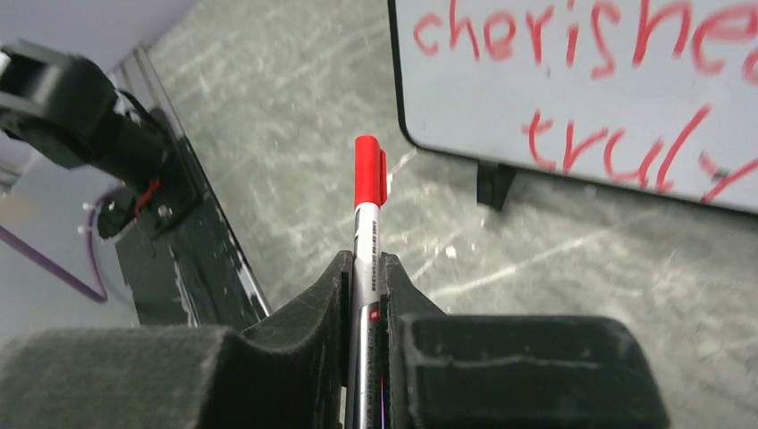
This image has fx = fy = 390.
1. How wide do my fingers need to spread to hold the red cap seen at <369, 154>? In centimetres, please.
1.4 centimetres
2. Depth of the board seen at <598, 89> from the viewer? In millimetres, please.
191 millimetres
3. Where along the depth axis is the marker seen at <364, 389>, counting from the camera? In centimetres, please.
10.6 centimetres
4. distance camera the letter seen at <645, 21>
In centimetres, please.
16.7 centimetres
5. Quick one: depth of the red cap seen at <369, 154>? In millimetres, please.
176 millimetres
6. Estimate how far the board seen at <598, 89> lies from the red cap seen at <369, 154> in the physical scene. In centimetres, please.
11.9 centimetres
